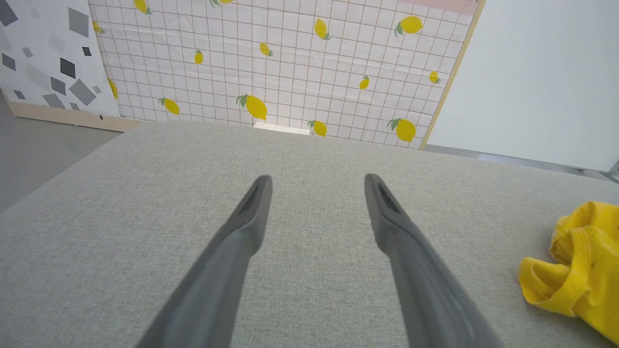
[request] Does the point at (543, 147) lie beyond 0.8 m of the camera? Return a boolean.
[reply] True
[request] Next: depth of the point at (220, 36) minus depth of the point at (531, 235). Answer in metres. No need to be exact. Number only.
[reply] 0.51
[request] How far does the point at (561, 158) lie from the point of view of this shot, in metres? No need to be exact. Number only.
[reply] 1.14
[request] How far is it from the point at (531, 235) over to the point at (543, 147), in metres? No need to be exact. Number only.
[reply] 1.22
[request] Using depth, how far is the point at (561, 158) from the point at (500, 103), in metres? No need to be exact. Number only.
[reply] 0.51
